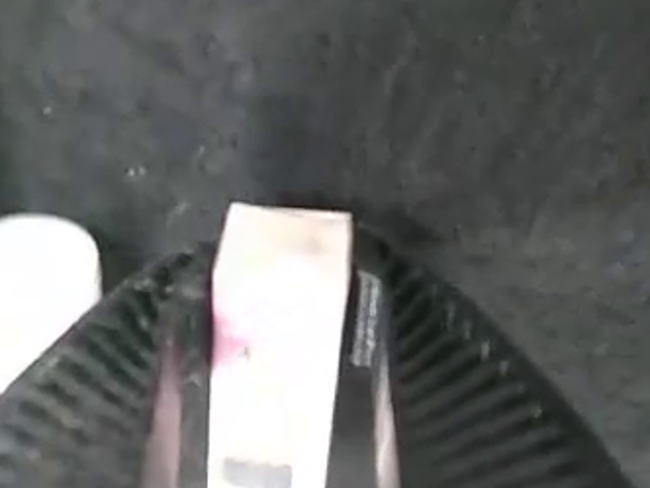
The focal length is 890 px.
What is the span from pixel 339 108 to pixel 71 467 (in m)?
0.057

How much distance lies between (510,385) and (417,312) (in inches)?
0.66

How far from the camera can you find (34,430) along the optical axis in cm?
9.5

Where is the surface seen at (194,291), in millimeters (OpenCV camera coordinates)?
(-17, 6, 117)

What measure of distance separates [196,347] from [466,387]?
3.6cm

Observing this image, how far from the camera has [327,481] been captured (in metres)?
0.169

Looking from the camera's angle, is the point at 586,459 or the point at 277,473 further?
the point at 277,473

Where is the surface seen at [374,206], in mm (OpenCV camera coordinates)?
(7, -5, 131)

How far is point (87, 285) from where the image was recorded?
0.138m

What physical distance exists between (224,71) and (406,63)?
0.025 m

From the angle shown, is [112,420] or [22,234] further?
[22,234]

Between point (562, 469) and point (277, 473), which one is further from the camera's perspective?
point (277, 473)

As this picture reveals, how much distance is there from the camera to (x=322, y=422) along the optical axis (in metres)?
0.129

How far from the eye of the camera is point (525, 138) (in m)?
0.122

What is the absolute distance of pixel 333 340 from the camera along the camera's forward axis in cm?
12.1

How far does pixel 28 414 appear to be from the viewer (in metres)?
0.097

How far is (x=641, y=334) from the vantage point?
0.142 meters

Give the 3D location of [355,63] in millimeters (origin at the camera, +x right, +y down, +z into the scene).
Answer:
(4, -24, 117)

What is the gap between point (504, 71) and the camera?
116mm

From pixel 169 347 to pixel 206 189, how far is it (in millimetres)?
30

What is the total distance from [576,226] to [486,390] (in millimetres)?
38
